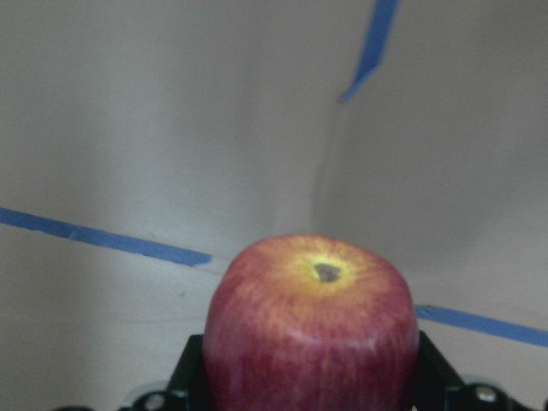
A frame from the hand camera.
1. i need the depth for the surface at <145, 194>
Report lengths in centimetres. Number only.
21.5
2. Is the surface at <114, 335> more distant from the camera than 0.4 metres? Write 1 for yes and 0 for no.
0
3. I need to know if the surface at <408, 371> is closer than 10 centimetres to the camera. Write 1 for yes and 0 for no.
0
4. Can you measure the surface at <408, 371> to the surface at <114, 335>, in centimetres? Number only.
18.3
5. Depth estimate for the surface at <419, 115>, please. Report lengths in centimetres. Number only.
18.3
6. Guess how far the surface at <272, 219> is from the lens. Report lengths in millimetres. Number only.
210
